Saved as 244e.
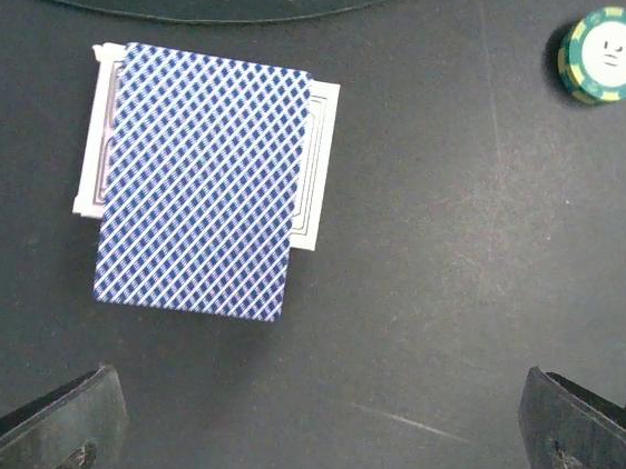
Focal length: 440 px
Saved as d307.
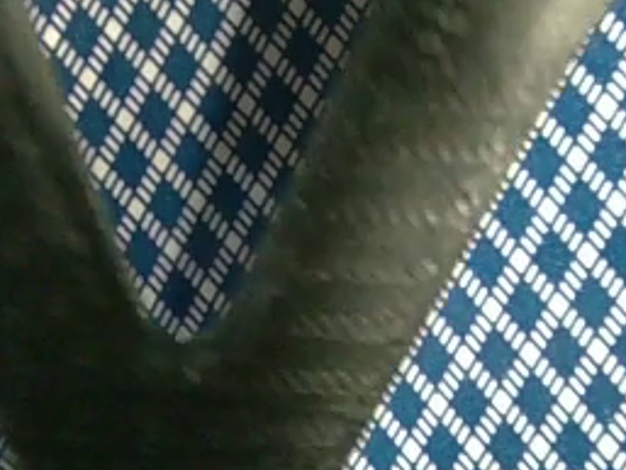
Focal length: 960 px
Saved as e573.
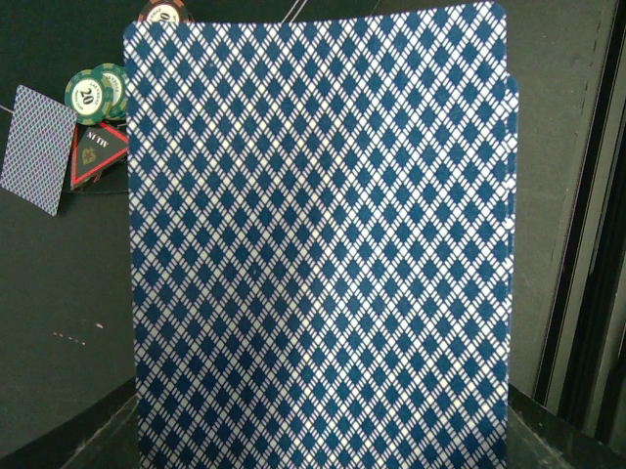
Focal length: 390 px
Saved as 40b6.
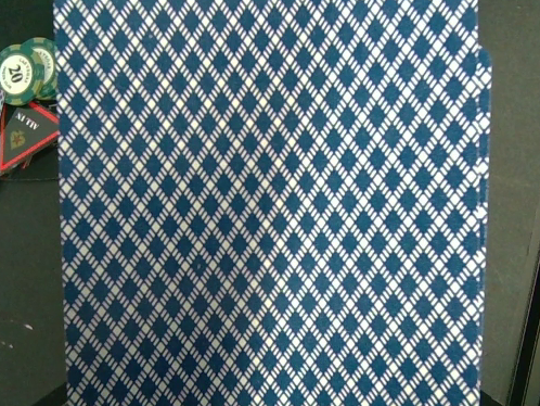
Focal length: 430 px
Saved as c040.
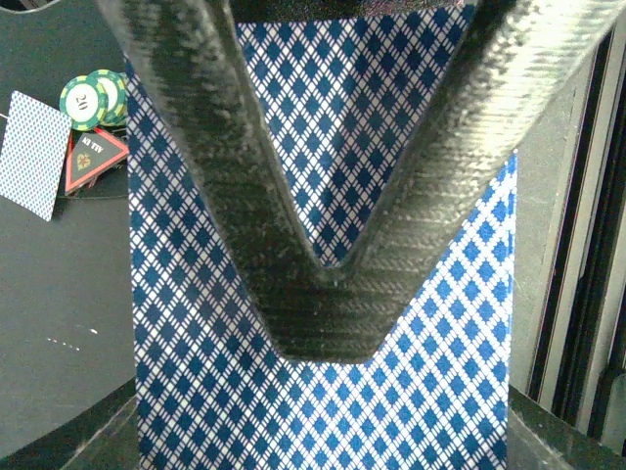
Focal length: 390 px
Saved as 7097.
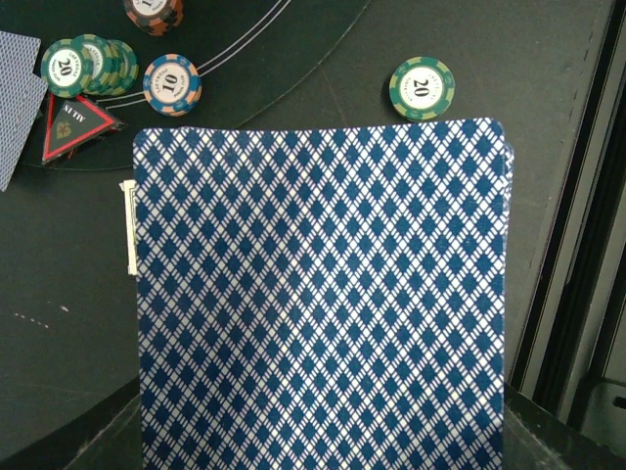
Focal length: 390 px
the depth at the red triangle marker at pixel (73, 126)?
10.6 in
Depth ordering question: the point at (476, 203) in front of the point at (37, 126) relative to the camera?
yes
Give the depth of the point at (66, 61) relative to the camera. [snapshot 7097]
10.3 in
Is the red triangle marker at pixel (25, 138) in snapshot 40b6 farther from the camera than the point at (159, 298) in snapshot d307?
yes
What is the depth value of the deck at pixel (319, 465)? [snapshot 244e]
7.5 in
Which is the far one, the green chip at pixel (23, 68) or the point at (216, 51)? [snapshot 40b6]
the green chip at pixel (23, 68)
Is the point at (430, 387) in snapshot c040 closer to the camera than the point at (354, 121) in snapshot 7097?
yes
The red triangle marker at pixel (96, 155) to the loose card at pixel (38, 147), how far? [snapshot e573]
2.2 in
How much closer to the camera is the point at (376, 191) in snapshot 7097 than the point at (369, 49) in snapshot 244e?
4.9 in
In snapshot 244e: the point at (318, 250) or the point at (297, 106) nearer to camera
the point at (297, 106)
